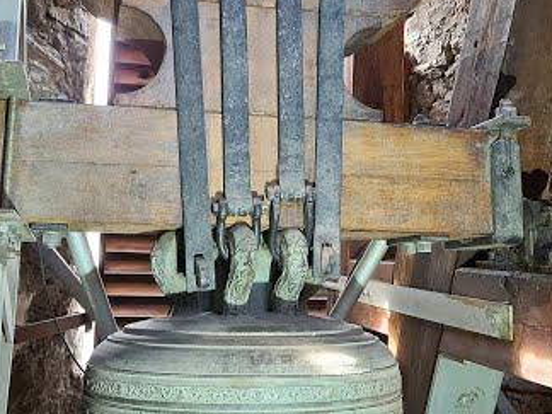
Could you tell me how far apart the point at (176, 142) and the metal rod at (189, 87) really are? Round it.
0.1 m
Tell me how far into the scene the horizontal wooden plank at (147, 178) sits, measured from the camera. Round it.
2.0 m
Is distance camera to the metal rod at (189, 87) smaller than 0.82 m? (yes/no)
no
